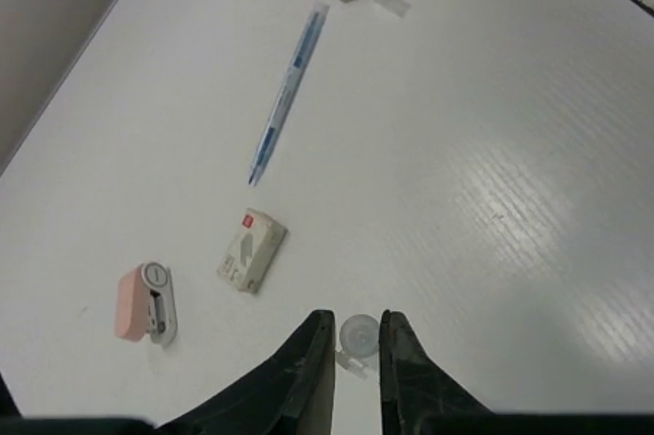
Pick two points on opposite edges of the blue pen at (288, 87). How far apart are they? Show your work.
Actual span ≈ 14.7 cm
Opposite edges: (250, 185), (322, 4)
Span in pixels = √((322 - 250)² + (185 - 4)²) = 195 px
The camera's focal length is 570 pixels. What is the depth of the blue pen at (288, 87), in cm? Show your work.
Depth = focal length × actual span / span in pixels = 570 × 14.7 / 195 = 43.0 cm
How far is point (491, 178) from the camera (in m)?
0.327
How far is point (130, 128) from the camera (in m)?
0.543
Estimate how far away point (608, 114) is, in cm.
29.7
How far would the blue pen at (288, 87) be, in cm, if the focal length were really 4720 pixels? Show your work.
Depth = focal length × actual span / span in pixels = 4720 × 14.7 / 195 = 355.8 cm
